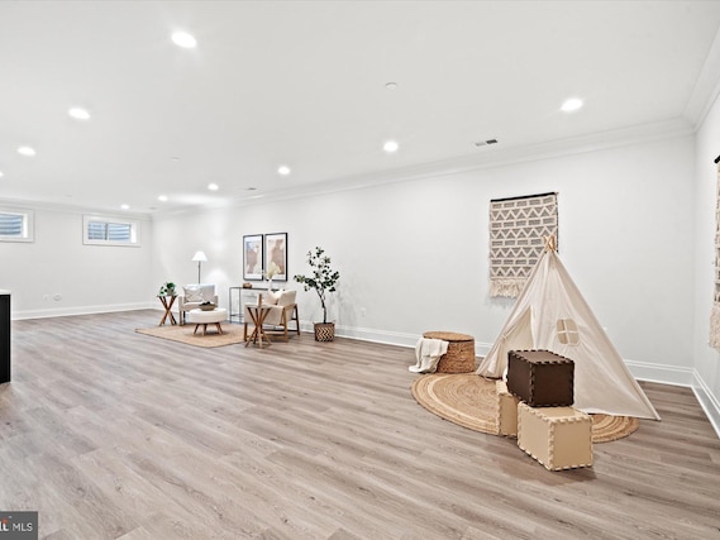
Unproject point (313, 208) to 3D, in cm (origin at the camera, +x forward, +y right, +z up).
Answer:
(664, -87, 114)

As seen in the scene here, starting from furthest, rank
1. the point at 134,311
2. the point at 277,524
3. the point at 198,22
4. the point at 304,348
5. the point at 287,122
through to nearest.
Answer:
the point at 134,311, the point at 304,348, the point at 287,122, the point at 198,22, the point at 277,524

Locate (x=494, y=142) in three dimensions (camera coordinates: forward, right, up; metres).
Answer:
(4.33, 1.60, 1.53)

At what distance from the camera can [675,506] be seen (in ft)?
6.07

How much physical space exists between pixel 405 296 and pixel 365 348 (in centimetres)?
100

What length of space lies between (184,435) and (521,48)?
141 inches

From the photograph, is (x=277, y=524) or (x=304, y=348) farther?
(x=304, y=348)

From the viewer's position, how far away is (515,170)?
465 centimetres

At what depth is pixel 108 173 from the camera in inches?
228

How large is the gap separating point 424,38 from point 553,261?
2.23 meters

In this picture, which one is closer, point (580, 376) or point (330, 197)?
point (580, 376)

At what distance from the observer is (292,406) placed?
3.14 m

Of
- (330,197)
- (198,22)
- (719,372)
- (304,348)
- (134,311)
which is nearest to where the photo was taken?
(198,22)

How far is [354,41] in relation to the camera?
238 centimetres

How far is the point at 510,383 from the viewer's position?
2.65 m

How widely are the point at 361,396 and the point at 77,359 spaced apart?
12.8 ft

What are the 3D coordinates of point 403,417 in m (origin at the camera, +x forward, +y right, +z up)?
(2.92, 0.35, -1.20)

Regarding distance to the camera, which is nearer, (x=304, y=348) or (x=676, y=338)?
(x=676, y=338)

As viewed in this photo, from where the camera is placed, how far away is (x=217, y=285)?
8.45m

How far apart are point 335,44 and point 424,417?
9.34 feet

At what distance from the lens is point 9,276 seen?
780 cm

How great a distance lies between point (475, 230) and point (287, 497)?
4.02 m

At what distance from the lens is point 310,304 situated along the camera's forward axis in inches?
264
